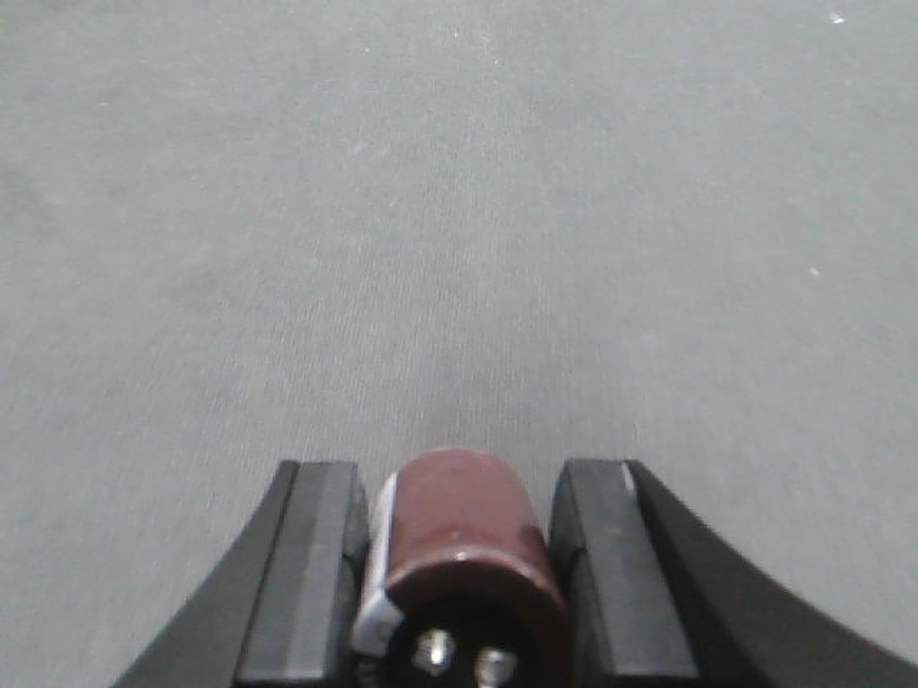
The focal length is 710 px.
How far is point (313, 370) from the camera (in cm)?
34.6
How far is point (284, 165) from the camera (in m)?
0.429
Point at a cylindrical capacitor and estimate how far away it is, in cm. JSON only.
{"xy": [464, 608], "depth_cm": 9.2}
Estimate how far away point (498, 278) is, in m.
0.382
